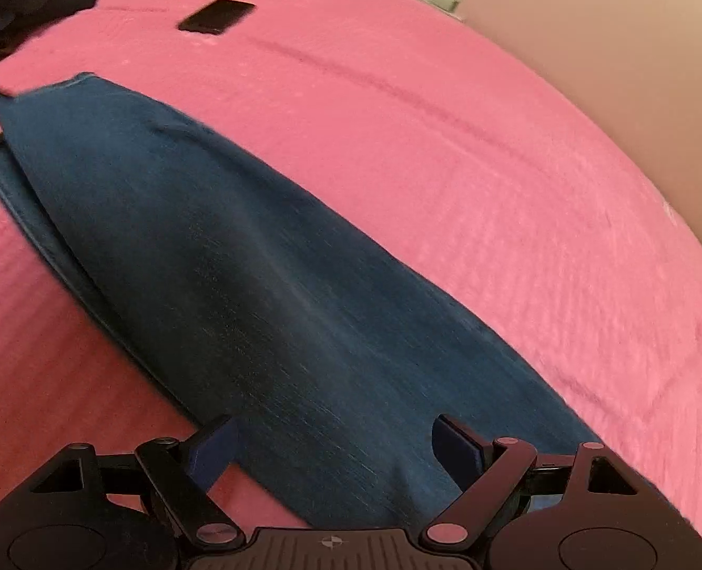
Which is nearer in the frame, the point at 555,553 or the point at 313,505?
the point at 555,553

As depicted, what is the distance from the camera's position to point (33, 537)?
0.036 m

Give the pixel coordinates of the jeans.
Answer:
[280,299]

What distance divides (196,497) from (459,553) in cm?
5.0

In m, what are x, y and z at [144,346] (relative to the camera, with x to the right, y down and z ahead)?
(-0.102, 0.029, 0.167)

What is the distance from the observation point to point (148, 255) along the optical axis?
0.183 meters

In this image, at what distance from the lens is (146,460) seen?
0.072m

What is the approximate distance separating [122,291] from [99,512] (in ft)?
0.488

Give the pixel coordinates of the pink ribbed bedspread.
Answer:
(517, 183)

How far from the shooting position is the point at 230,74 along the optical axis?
12.41 inches

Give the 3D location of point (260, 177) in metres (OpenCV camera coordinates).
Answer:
(-0.056, -0.068, 0.229)

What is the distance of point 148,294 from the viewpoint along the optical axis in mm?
175

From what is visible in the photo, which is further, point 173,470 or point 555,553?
point 173,470

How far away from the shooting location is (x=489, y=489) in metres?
0.067

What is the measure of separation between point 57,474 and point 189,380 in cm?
10.6

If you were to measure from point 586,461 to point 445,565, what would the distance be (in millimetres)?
50

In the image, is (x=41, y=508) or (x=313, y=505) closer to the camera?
(x=41, y=508)

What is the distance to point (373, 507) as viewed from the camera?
15.8cm

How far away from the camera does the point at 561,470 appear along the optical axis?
0.076 meters
